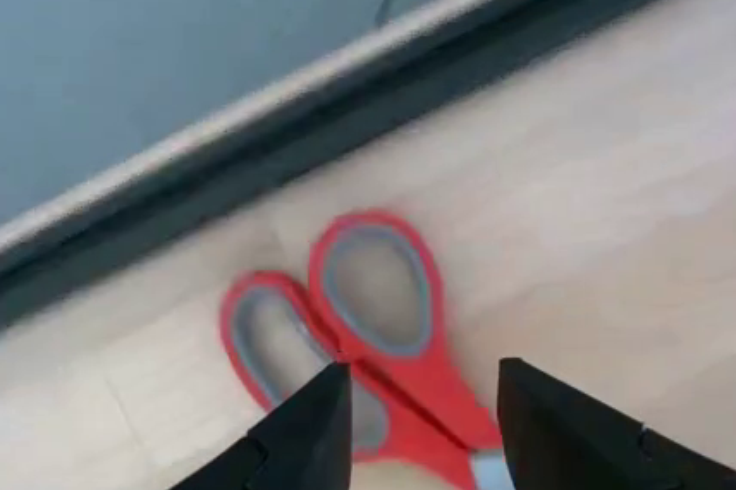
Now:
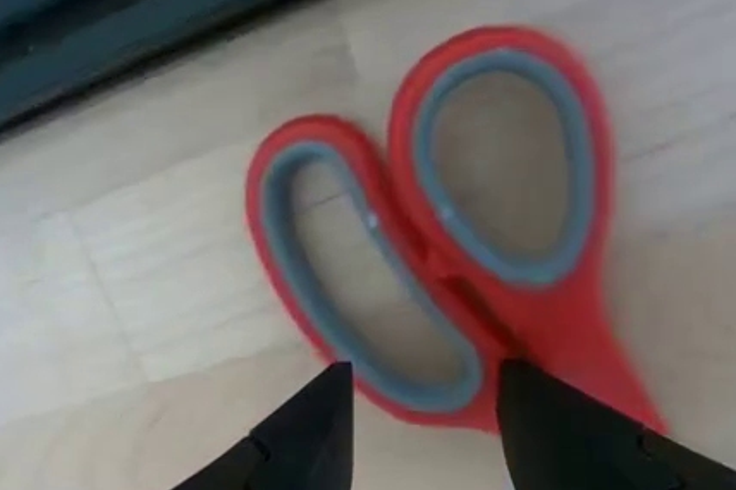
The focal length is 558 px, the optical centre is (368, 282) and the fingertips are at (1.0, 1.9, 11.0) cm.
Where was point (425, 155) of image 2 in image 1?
[332, 286]
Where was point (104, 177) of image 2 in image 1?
[116, 327]
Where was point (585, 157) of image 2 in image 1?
[422, 282]
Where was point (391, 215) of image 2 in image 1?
[315, 325]
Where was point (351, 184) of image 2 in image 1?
[288, 309]
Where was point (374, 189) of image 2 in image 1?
[303, 310]
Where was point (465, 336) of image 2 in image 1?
[373, 395]
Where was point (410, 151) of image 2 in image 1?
[322, 284]
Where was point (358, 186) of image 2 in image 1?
[293, 310]
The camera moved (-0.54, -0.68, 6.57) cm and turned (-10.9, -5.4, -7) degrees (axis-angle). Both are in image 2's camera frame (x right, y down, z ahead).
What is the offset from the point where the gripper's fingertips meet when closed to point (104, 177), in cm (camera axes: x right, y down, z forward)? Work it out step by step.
Same point in image 1: (116, 327)
Lens distortion: small
With the camera's turn undone = (116, 327) rotated by (10.9, 5.4, 7) degrees = (178, 194)
Disparity in x = 178 − 104 = 74 px
Pixels from centre = 178 − 368 = -190 px
Depth = (focal length × move right − pixels from centre × move ahead) ÷ disparity = (558 × (-0.54) − (-190) × 6.57) ÷ 74 = (-301.32 − (-1248.3)) ÷ 74 = 946.98 ÷ 74 = 12.8 cm
Right of the camera = (x − centre x) × depth ÷ focal length = (104 − 368) × 12.8 ÷ 558 = -6.1 cm
Down from the camera = (y − centre y) × depth ÷ focal length = (177 − 282) × 12.8 ÷ 558 = -2.4 cm
From the fingertips = (right, down, depth) − fingertips = (-6.1, -2.4, 12.8) − (1.0, 1.9, 11.0) = (-7.1, -4.3, 1.8) cm
Is that point where the fingertips would close? no
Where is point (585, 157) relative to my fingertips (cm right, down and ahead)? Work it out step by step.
Same point in image 1: (422, 282)
Lens distortion: small
With the camera's turn undone = (422, 282) rotated by (10.9, 5.4, 7) degrees = (483, 184)
Disparity in x = 483 − 585 = -102 px
Pixels from centre = 483 − 368 = 115 px
Depth = (focal length × move right − pixels from centre × move ahead) ÷ disparity = (558 × (-0.54) − 115 × 6.57) ÷ (-102) = (-301.32 − 755.55) ÷ (-102) = -1056.87 ÷ (-102) = 10.4 cm
Right of the camera = (x − centre x) × depth ÷ focal length = (585 − 368) × 10.4 ÷ 558 = 4.0 cm
Down from the camera = (y − centre y) × depth ÷ focal length = (157 − 282) × 10.4 ÷ 558 = -2.3 cm
From the fingertips = (right, down, depth) − fingertips = (4.0, -2.3, 10.4) − (1.0, 1.9, 11.0) = (3.0, -4.2, -0.6) cm
Is that point where the fingertips would close? no
